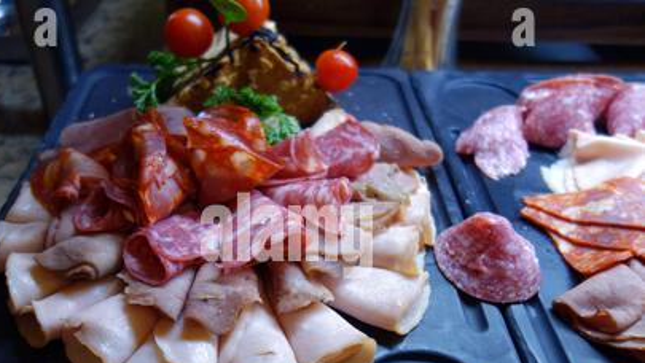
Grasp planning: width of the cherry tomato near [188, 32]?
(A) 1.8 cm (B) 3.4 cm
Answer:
(B)
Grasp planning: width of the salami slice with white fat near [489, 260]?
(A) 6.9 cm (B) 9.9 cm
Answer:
(A)
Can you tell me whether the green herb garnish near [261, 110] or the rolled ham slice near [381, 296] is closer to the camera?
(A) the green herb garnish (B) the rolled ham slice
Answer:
(B)
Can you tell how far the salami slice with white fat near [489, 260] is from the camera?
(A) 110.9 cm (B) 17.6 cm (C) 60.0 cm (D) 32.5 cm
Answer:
(C)
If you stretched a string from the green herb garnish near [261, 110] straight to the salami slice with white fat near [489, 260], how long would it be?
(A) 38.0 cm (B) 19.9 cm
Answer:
(B)
